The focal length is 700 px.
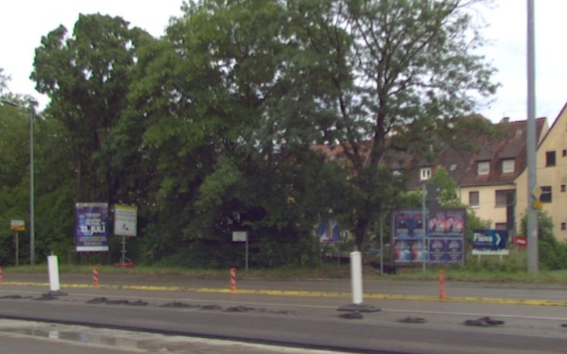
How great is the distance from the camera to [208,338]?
38.9 ft

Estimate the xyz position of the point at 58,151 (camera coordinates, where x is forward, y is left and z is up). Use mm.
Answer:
(44513, 14315, 1550)

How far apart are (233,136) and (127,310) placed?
1687 centimetres

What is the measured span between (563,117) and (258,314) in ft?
160

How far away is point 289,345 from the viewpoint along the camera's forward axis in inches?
423

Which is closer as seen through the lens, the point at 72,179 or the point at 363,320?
the point at 363,320

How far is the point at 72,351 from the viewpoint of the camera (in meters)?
10.4

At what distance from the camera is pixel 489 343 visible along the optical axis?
10267mm

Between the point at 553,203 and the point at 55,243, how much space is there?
38.9 metres

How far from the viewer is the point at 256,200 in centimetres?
3415

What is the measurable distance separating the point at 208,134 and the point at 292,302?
15.7 m

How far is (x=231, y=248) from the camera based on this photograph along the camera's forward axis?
116 ft

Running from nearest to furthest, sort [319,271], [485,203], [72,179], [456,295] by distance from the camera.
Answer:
[456,295] → [319,271] → [72,179] → [485,203]

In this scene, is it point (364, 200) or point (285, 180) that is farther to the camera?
point (285, 180)

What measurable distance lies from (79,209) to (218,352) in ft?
99.1

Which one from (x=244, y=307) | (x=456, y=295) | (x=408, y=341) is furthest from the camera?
(x=456, y=295)

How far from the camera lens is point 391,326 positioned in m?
12.5

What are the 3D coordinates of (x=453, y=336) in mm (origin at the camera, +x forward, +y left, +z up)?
(11014, -2688, -2443)

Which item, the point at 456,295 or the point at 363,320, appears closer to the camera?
the point at 363,320

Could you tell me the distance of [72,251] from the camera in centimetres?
4298

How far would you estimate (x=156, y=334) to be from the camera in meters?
12.8

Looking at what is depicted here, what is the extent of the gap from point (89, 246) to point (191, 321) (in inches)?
1036

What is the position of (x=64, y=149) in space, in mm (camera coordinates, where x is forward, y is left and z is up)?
(45382, 14207, 1696)
